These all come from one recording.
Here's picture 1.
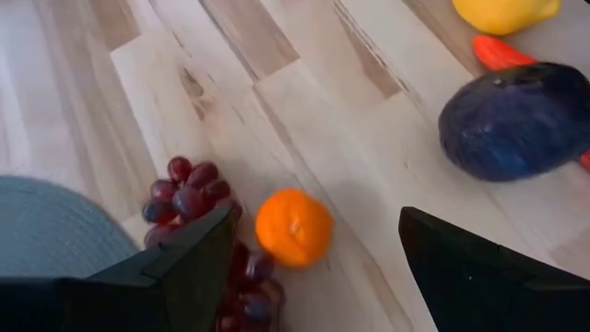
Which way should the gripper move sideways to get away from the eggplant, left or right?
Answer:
left
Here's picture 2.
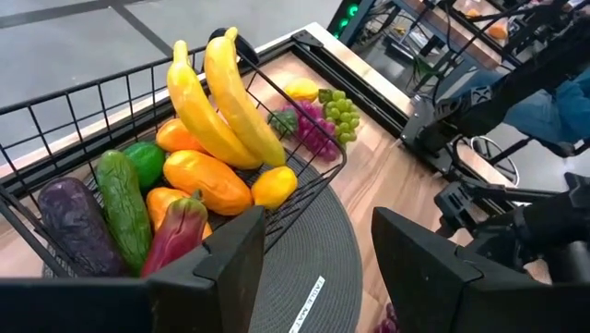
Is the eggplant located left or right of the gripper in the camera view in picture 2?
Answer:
left
